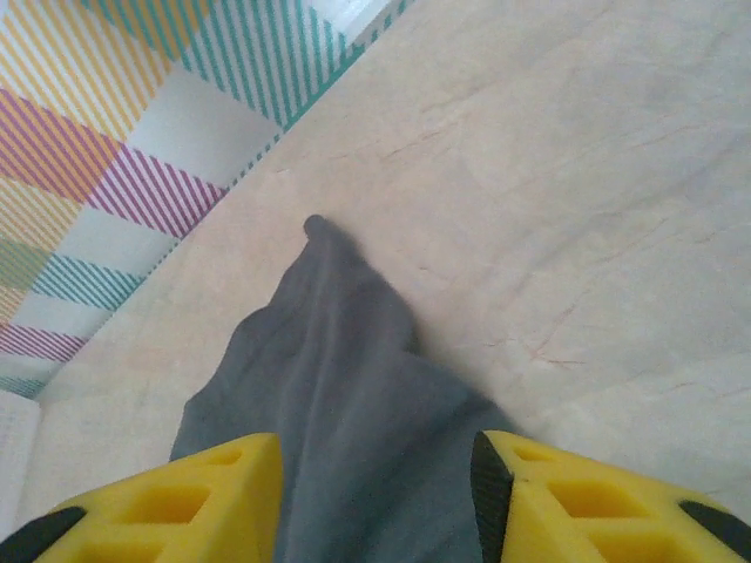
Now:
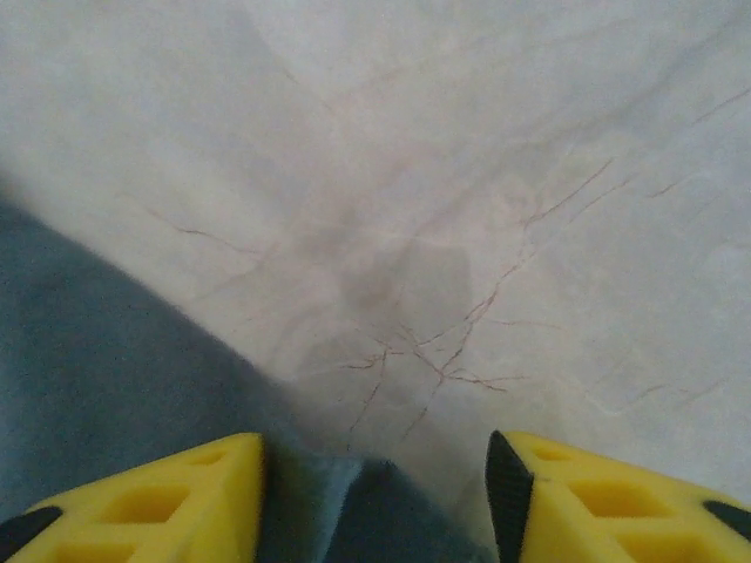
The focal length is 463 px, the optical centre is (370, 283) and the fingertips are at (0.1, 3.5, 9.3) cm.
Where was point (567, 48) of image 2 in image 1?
[642, 150]
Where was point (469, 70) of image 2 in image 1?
[575, 172]
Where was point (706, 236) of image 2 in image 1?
[742, 270]
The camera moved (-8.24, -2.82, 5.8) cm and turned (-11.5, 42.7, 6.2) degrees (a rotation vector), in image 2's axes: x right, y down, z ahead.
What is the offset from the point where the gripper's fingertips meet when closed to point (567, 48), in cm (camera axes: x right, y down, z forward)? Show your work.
Match in image 1: (642, 150)
Lens distortion: small
Without the rotation = (642, 150) rotated by (11.5, -42.7, -6.2) degrees = (254, 51)
Parallax in x = 254 - 567 = -313 px
Pixels from centre = 254 - 370 = -116 px
Depth = (focal length * move right - pixels from centre * move ahead) / parallax = (463 * (-8.24) - (-116) * 5.8) / (-313) = (-3815.12 - (-672.8)) / (-313) = -3142.32 / (-313) = 10.0 cm
Right of the camera = (x - centre x) * depth / focal length = (567 - 370) * 10.0 / 463 = 4.3 cm
Down from the camera = (y - centre y) * depth / focal length = (48 - 283) * 10.0 / 463 = -5.1 cm
Offset = (right, down, depth) - fingertips = (4.3, -5.1, 10.0) - (0.1, 3.5, 9.3) = (4.2, -8.6, 0.7) cm
Between the fingers? no
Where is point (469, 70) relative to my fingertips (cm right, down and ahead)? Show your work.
Match in image 1: (575, 172)
Lens distortion: small
Without the rotation = (575, 172) rotated by (11.5, -42.7, -6.2) degrees = (193, 65)
Parallax in x = 193 - 469 = -276 px
Pixels from centre = 193 - 370 = -177 px
Depth = (focal length * move right - pixels from centre * move ahead) / parallax = (463 * (-8.24) - (-177) * 5.8) / (-276) = (-3815.12 - (-1026.6)) / (-276) = -2788.52 / (-276) = 10.1 cm
Right of the camera = (x - centre x) * depth / focal length = (469 - 370) * 10.1 / 463 = 2.2 cm
Down from the camera = (y - centre y) * depth / focal length = (70 - 283) * 10.1 / 463 = -4.6 cm
Offset = (right, down, depth) - fingertips = (2.2, -4.6, 10.1) - (0.1, 3.5, 9.3) = (2.1, -8.1, 0.8) cm
Between the fingers? no
